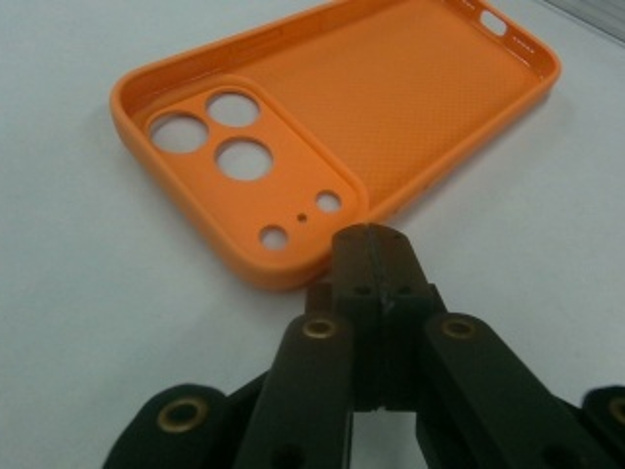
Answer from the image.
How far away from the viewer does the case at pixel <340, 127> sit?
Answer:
13.7 cm
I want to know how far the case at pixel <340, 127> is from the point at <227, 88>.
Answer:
3.8 cm
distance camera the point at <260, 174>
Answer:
12.0 cm
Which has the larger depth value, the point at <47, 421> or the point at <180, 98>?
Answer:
the point at <180, 98>
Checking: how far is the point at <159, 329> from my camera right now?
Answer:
10.1 cm
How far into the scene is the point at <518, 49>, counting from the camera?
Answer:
17.3 cm
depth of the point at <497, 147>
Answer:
14.9 cm
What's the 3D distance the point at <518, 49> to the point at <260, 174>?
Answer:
12.8 cm
